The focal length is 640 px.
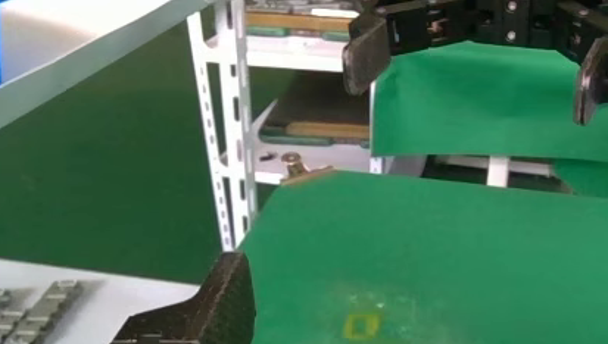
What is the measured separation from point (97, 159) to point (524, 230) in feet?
8.039

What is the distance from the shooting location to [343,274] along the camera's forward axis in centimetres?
68.4

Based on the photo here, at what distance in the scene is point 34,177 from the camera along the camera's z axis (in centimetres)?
280.6

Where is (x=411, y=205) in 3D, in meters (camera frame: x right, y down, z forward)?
(0.136, 0.042, 0.796)

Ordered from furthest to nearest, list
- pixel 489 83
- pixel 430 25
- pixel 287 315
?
pixel 489 83, pixel 287 315, pixel 430 25

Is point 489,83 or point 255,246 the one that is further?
point 489,83

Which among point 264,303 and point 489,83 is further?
point 489,83

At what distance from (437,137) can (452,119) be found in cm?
5.7

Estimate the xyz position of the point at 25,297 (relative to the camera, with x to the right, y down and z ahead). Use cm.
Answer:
(-35.5, 16.6, 88.6)

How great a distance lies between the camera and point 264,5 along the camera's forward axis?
1.899 m

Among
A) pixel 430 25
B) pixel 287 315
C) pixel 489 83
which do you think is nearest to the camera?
pixel 430 25

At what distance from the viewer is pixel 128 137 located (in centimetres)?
308.5

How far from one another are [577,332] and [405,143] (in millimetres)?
980

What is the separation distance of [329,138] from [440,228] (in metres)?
1.279

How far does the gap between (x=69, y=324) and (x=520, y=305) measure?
0.557 m

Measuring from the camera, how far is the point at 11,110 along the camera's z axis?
0.391 m

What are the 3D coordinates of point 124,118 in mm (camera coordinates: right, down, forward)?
(-834, -247, 3265)

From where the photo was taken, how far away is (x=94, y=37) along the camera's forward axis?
0.461m

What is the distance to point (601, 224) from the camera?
0.741 metres

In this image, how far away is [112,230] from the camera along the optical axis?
2.466 meters

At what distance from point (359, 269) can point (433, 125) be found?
0.879 metres

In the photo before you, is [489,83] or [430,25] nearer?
[430,25]

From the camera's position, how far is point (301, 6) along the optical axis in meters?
1.892
